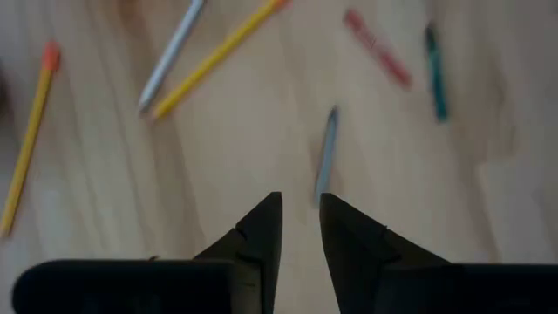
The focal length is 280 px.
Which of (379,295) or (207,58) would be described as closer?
(379,295)

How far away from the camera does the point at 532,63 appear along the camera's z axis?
0.255m

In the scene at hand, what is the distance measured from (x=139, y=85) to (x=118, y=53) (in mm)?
36

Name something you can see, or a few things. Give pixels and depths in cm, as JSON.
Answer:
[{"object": "grey crayon", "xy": [325, 157], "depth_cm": 25.3}]

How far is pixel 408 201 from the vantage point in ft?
0.827

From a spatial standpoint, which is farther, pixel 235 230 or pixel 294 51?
pixel 294 51

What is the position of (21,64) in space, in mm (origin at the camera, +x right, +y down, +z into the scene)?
(-239, -88, 258)

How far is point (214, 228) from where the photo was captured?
0.252 m

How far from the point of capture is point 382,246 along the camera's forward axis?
0.213 feet

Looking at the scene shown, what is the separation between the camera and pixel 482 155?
0.829ft

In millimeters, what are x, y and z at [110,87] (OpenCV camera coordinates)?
(-156, -66, 257)

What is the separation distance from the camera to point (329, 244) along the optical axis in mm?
94

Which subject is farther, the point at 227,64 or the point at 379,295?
the point at 227,64

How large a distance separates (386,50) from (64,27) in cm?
29.8

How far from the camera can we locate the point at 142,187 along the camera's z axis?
25.4 cm

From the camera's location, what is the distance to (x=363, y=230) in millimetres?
73

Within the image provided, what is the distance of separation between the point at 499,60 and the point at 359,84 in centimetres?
13.0

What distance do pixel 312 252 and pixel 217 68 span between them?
0.187 metres
